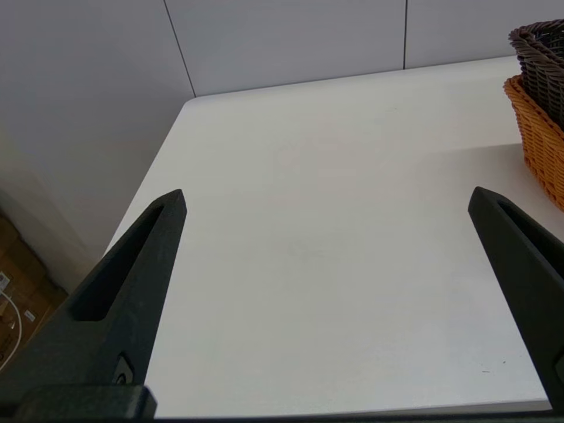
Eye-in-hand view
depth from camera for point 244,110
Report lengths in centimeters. 66.7 cm
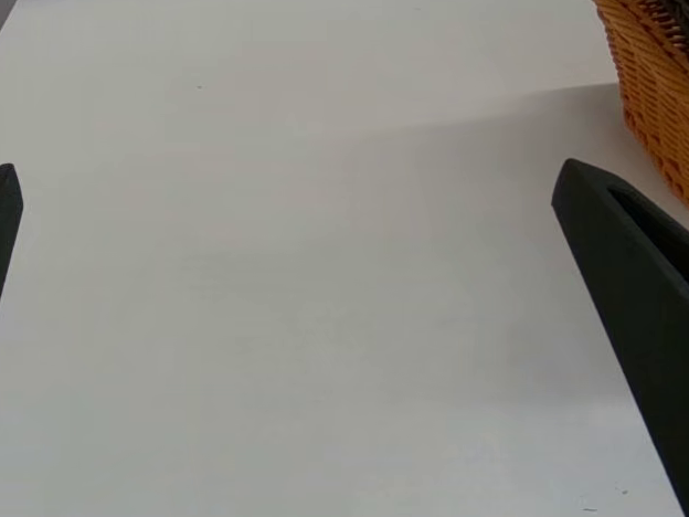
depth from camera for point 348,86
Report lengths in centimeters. 51.9 cm
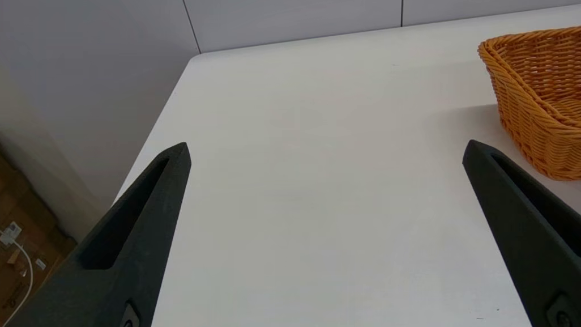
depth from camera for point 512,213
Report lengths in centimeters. 9.3 cm
